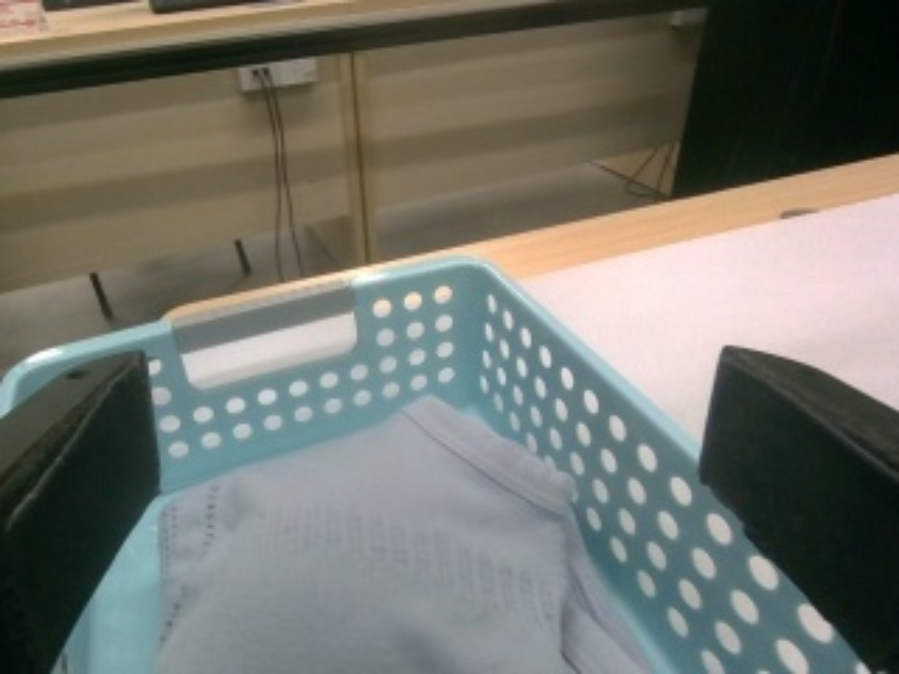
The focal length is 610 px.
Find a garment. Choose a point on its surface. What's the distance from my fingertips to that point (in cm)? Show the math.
Where the fingertips would meet: at (420, 376), depth ≈ 11.4 cm
Garment: at (377, 554), depth ≈ 18.1 cm
Forward = object depth − fingertip depth = 18.1 − 11.4 = 6.7 cm
Right of the fingertips ≈ -0.7 cm
Down from the fingertips ≈ 5.7 cm
Distance = √(forward² + right² + down²) = √(6.7² + (-0.7)² + 5.7²) = 8.8 cm
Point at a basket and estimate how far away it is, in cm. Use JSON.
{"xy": [282, 372], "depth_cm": 28.4}
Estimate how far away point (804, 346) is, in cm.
35.0
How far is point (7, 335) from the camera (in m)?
1.610
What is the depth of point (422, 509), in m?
0.193
